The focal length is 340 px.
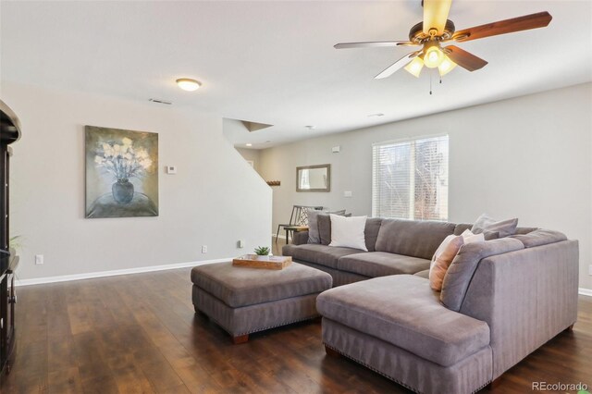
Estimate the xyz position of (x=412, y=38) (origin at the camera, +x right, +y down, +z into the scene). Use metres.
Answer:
(0.80, -1.09, 2.31)

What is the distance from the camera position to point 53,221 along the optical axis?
13.9 feet

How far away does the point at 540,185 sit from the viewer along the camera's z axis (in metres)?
4.17

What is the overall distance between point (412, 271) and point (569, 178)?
2422 millimetres

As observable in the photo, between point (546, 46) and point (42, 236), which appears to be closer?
point (546, 46)

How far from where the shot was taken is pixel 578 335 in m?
2.70

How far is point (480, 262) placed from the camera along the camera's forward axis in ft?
6.30

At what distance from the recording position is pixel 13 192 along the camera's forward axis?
13.1 feet

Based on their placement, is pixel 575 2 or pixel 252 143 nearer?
pixel 575 2

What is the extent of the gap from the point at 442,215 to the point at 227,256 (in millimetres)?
3533

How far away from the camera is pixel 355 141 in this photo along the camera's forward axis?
666 cm

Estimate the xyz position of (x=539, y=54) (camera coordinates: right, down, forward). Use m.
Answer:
(2.20, -1.29, 3.04)

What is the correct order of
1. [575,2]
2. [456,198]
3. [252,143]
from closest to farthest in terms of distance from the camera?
[575,2], [456,198], [252,143]

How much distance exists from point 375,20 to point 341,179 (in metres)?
4.58

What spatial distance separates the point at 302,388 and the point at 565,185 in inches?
155

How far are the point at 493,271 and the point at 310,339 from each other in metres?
1.41

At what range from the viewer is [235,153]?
18.9 feet

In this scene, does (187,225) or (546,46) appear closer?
(546,46)

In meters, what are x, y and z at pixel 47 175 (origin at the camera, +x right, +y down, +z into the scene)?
(-3.10, -0.27, 4.21)

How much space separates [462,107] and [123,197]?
198 inches

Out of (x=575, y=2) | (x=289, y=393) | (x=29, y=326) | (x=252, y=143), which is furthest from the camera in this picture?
(x=252, y=143)

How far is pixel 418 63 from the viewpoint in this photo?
2.61 metres

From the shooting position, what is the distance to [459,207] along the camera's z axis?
16.4ft
